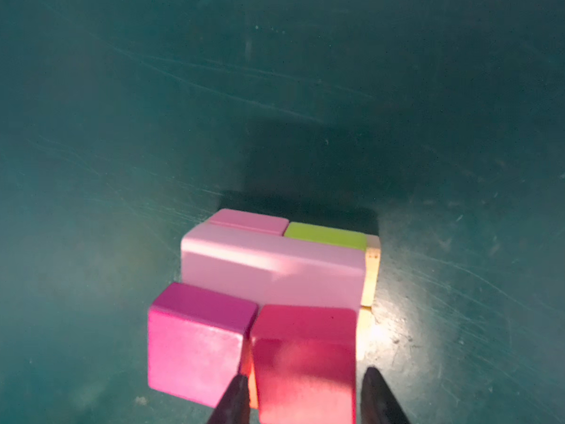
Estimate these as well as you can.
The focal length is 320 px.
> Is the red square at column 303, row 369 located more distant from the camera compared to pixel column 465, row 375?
No
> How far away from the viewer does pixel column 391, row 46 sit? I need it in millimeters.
114 mm
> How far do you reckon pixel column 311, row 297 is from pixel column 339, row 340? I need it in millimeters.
16 mm
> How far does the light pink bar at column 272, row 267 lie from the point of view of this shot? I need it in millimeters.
98 mm
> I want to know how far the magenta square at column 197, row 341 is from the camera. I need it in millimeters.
95 mm
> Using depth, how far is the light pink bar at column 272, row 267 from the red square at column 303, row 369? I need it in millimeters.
28 mm
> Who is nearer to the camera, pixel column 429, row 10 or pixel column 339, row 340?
Pixel column 339, row 340
